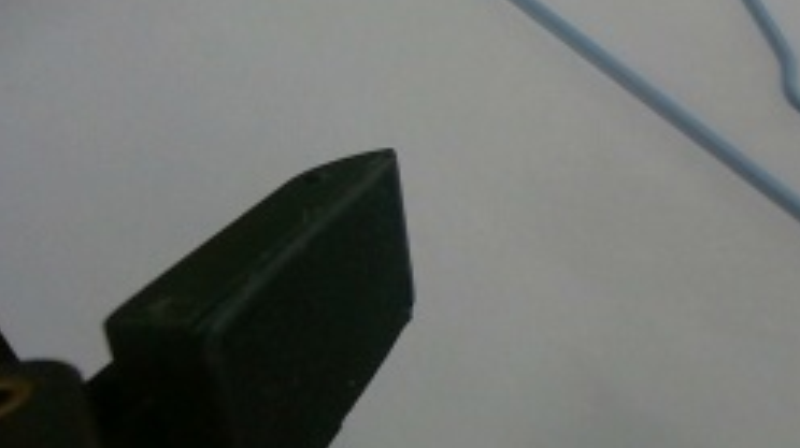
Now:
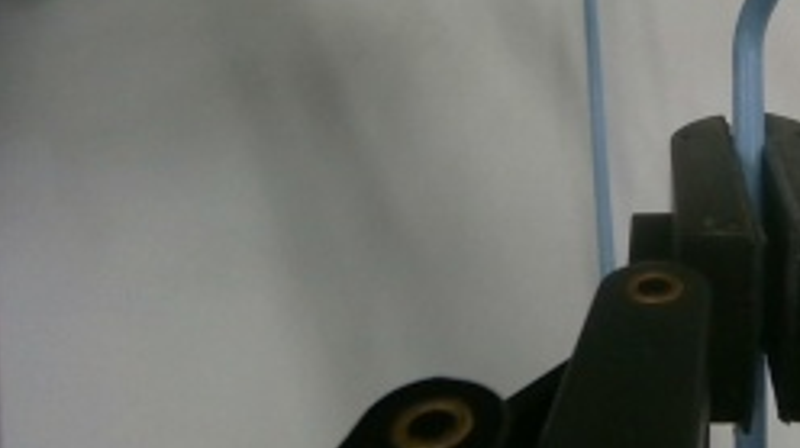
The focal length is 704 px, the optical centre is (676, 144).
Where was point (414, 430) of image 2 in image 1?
on the gripper
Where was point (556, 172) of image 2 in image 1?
out of view
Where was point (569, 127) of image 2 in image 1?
out of view
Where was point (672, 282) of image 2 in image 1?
on the gripper
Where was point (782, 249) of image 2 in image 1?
on the gripper
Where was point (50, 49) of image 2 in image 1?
out of view
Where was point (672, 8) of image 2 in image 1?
out of view
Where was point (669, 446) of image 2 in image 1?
on the gripper
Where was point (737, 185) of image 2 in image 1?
on the gripper
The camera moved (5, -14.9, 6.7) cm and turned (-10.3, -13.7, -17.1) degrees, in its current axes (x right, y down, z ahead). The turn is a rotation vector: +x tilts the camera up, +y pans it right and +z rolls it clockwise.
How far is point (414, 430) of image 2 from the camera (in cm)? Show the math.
In image 1: it moves with the camera, so can't triangulate
Estimated depth ≈ 5.6 cm
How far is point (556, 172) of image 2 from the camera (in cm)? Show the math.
In image 1: out of view, so can't triangulate
Estimated depth ≈ 23.4 cm
